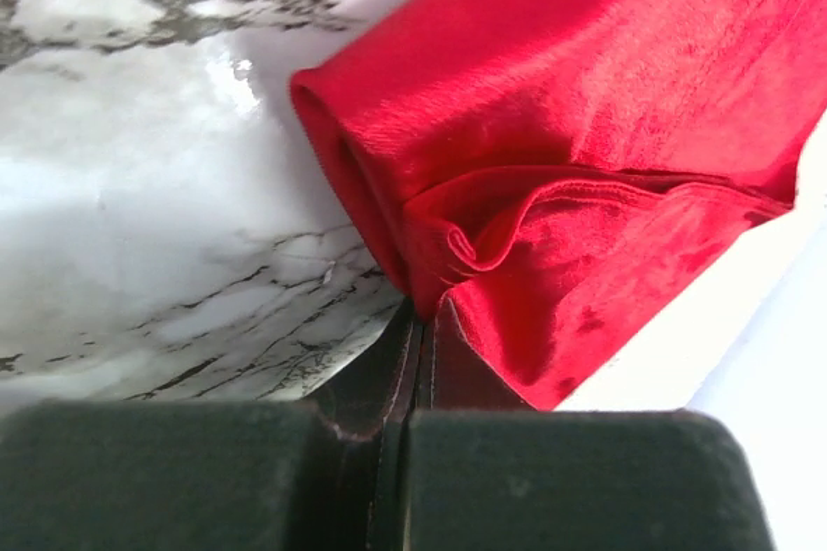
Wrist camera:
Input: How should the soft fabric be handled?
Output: Pinch it firmly by an edge or fold and lift it slowly so it doesn't slip or bunch up.
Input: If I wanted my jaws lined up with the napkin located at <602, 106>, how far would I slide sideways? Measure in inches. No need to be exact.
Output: 2 right
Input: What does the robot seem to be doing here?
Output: It seems to be gripping a piece of cloth, perhaps to fold or move it.
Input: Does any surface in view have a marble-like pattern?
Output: Yes, it does.
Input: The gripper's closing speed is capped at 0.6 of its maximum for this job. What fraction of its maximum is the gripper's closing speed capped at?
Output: The closing speed is capped at 0.6 of its maximum.
